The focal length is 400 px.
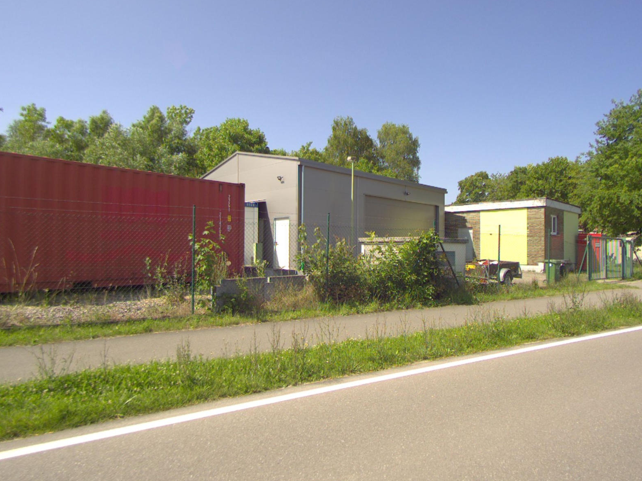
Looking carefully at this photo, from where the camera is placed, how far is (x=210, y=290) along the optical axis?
7.85 metres

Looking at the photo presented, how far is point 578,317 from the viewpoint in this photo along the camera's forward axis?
25.6ft

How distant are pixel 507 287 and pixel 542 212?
12615 mm

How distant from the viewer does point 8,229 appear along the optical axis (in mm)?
7473

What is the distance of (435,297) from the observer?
1047cm

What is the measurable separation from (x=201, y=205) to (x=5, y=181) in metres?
4.08

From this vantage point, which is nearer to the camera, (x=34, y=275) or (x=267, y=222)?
(x=34, y=275)

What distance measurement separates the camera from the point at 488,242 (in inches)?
945

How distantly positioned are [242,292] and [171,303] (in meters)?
1.51

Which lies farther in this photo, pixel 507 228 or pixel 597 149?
pixel 597 149

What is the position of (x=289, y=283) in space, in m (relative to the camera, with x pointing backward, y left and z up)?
(-9.00, 0.71, -0.94)

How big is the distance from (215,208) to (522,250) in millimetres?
18532

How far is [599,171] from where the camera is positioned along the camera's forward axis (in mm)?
33478

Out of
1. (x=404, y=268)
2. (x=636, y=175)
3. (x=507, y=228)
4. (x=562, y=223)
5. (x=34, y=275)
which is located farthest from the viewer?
(x=636, y=175)

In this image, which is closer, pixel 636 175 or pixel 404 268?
pixel 404 268

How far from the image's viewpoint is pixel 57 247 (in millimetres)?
7989

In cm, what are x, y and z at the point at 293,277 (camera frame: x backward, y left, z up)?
(-936, 65, -84)

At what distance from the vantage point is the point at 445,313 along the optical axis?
874cm

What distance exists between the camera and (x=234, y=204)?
36.3ft

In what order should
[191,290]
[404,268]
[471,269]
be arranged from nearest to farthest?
[191,290], [404,268], [471,269]

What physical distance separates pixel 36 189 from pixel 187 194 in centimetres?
319

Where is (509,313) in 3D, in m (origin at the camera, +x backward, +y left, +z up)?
(-7.89, -3.65, -1.38)

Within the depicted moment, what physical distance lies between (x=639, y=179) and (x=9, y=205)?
35.9 metres
